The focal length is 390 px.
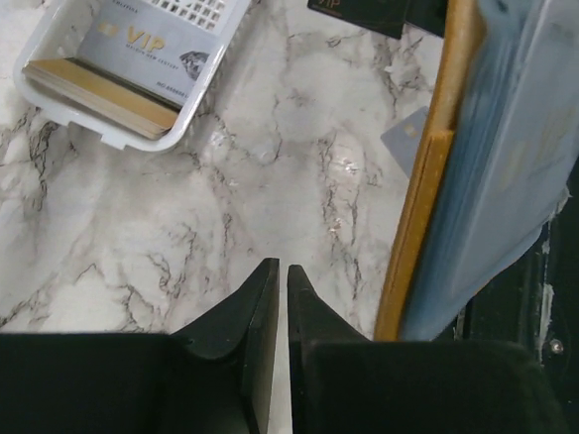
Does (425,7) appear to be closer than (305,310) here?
No

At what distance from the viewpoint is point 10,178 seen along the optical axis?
0.261 metres

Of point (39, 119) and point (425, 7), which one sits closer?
point (39, 119)

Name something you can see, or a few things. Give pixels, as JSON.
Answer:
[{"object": "white mesh basket", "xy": [200, 98]}]

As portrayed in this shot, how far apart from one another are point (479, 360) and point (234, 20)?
27.9cm

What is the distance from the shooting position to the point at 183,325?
26.4cm

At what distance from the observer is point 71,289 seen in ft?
0.839

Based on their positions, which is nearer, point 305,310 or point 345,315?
point 305,310

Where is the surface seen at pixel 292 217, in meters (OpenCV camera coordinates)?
(0.003, 0.001, 0.290)

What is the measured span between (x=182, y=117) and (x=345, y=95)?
13.7 cm

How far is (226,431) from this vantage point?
2.41 inches

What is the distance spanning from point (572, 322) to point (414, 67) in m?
0.252

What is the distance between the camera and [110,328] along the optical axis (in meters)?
0.256

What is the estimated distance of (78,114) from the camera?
0.233m

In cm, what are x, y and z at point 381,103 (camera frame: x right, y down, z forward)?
(7.6, -9.4, 32.1)

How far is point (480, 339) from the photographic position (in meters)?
0.301

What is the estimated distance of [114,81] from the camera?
26.6 centimetres

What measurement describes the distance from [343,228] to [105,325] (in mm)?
179
